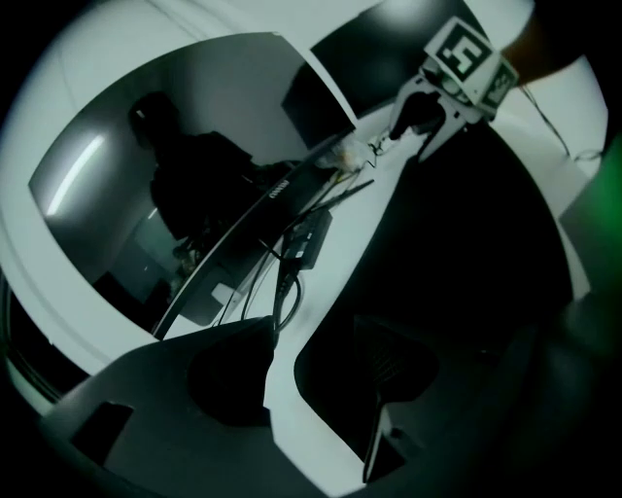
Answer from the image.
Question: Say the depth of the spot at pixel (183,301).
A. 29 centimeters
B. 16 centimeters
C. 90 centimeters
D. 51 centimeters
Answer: B. 16 centimeters

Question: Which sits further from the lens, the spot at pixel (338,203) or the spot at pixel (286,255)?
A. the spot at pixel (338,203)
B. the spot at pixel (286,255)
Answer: A. the spot at pixel (338,203)

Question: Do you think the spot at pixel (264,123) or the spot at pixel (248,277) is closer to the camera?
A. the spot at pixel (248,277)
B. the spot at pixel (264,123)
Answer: B. the spot at pixel (264,123)

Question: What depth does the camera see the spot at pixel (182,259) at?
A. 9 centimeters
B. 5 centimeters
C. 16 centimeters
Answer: C. 16 centimeters

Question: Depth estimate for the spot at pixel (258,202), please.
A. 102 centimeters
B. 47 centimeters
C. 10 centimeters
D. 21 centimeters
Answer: D. 21 centimeters

